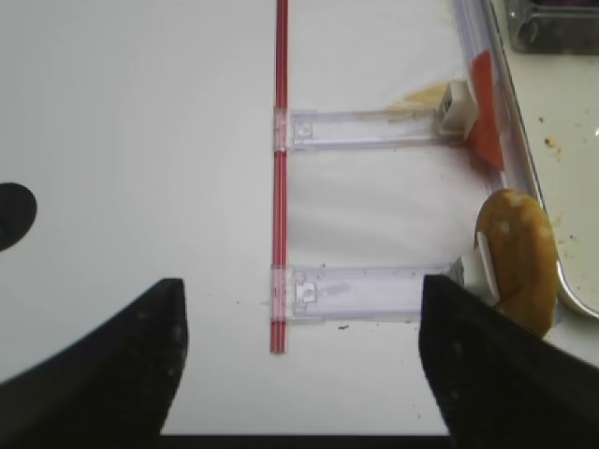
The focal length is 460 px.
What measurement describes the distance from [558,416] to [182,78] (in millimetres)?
403

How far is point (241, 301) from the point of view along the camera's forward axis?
32.2cm

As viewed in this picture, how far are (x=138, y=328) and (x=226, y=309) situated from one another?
0.779 ft

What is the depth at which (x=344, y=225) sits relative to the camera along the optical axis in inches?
13.51

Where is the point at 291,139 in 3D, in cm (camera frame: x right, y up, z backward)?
(-0.7, 5.2, -37.8)

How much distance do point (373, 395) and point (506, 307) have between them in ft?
0.327

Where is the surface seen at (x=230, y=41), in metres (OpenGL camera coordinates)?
(-0.065, 0.150, -0.427)

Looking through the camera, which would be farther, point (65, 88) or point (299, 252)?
point (65, 88)

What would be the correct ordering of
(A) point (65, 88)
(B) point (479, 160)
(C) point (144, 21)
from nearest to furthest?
(B) point (479, 160)
(A) point (65, 88)
(C) point (144, 21)

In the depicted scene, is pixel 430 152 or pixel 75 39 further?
pixel 75 39

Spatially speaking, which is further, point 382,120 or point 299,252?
point 382,120

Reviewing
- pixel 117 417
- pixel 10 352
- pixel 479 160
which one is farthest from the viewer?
pixel 479 160

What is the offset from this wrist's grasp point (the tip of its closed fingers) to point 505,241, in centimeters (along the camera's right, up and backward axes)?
(11.6, 0.6, -14.2)

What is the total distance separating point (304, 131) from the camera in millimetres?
381

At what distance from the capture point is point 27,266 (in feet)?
1.122

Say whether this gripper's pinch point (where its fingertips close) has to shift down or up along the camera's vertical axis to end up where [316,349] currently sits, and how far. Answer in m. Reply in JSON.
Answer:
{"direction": "down", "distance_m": 0.069}

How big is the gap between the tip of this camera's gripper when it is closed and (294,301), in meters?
0.203

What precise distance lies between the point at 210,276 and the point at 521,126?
261 millimetres

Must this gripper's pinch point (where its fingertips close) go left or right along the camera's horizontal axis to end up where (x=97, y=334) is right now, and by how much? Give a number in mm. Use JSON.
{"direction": "left", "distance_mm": 40}

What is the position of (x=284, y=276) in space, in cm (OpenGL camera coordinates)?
(-1.2, -5.3, -32.8)

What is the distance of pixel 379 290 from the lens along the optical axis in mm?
321

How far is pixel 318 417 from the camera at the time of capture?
0.288 meters

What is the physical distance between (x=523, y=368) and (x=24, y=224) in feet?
1.236

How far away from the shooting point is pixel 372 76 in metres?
0.403

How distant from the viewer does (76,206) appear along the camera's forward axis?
362 mm

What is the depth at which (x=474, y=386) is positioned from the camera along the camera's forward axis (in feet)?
0.290

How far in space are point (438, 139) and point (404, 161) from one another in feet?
0.112
